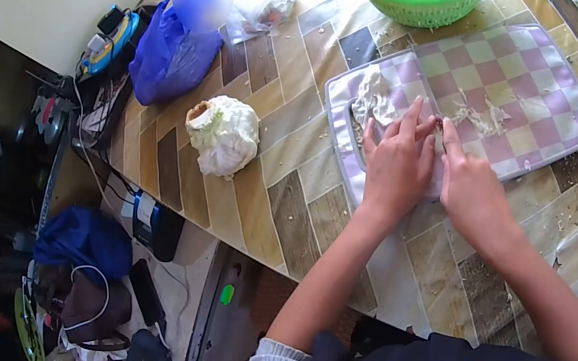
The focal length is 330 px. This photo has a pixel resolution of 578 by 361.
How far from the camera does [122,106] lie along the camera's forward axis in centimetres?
69.2

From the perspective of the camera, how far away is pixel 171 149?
0.579 meters

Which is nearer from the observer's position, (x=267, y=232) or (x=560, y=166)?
(x=560, y=166)

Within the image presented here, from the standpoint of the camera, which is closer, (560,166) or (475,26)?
(560,166)

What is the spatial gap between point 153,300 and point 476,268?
0.751 m

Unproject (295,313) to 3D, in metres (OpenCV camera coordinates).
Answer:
(0.002, 0.144, 0.338)

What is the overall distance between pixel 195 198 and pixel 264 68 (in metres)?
0.244

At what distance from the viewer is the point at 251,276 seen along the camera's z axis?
841mm

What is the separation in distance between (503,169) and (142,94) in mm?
579

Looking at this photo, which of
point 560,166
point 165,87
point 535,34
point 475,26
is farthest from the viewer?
point 165,87

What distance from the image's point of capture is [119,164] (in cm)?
64.9

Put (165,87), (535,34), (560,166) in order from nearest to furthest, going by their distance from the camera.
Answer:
(560,166) → (535,34) → (165,87)

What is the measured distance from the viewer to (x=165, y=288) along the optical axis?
755 mm

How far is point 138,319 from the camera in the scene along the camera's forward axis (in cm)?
77.1

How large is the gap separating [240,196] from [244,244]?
73 millimetres

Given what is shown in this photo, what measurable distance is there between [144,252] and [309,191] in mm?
585

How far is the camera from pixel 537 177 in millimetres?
320

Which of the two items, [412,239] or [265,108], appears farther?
[265,108]

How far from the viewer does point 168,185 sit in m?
0.562

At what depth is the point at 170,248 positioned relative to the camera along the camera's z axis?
29.48 inches

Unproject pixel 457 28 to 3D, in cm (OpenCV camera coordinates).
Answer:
(24.4, -24.0, 41.2)

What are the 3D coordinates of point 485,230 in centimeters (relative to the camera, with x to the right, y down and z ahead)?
(18.1, 4.7, 26.2)

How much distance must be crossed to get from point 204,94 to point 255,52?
4.72 inches
